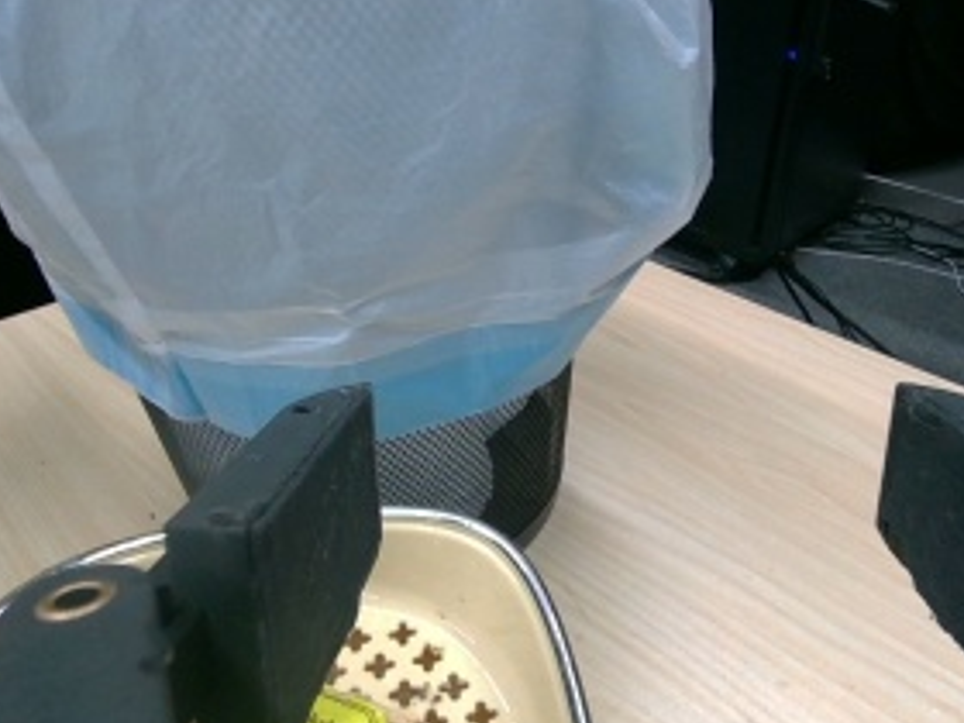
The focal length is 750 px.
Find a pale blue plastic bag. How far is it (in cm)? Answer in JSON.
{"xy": [349, 170], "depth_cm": 18.5}
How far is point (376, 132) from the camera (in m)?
0.182
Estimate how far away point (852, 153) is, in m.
2.032
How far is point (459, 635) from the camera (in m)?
0.203
